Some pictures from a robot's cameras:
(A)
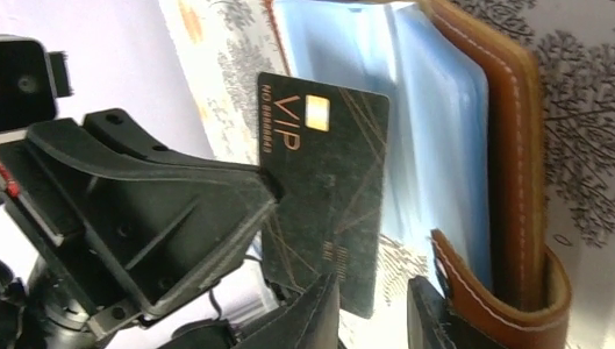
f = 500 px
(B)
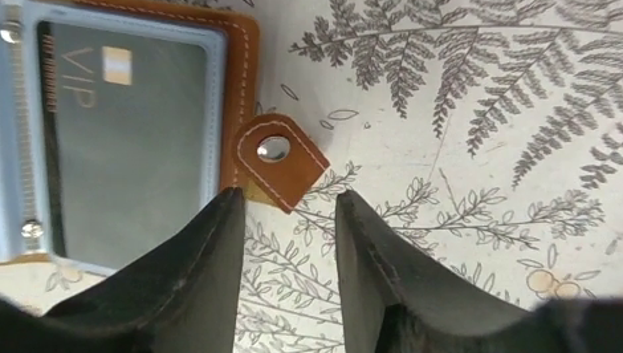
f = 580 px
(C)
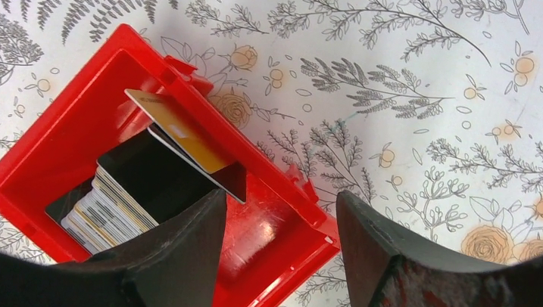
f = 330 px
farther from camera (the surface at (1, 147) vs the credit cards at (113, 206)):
surface at (1, 147)
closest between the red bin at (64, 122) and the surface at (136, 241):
surface at (136, 241)
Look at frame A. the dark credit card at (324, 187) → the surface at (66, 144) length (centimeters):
12
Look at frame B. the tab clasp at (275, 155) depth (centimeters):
18
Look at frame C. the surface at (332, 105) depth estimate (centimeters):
24
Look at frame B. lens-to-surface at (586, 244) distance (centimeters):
20
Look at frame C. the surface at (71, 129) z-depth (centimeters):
18
